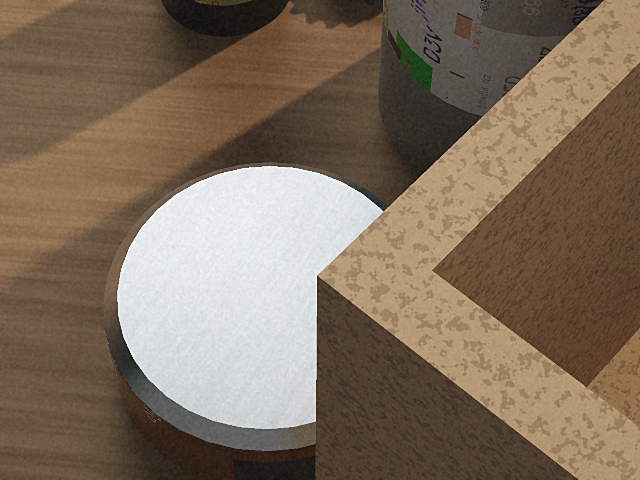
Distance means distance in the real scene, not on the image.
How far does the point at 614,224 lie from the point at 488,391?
0.103 metres

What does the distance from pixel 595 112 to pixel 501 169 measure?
0.071 feet

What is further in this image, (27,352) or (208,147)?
(208,147)

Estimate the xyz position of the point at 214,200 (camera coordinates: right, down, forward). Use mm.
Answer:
(-28, -10, 413)

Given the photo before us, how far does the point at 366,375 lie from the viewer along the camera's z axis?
259mm

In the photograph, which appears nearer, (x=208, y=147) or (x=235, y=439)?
(x=235, y=439)

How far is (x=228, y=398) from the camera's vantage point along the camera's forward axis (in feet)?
1.256

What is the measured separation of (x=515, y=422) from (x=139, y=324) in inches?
7.00

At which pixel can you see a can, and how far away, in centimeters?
(230, 316), 39.5 centimeters

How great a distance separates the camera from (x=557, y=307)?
333mm

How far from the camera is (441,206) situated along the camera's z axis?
9.93 inches

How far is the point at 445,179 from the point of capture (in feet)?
0.836

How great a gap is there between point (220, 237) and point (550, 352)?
0.097m

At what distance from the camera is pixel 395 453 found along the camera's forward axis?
0.273 metres

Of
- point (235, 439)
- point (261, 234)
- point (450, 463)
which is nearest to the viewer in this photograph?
point (450, 463)

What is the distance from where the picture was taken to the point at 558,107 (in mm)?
263

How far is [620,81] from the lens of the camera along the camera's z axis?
266 mm

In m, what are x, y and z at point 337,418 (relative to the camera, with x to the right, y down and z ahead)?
(0.003, 0.032, 0.282)
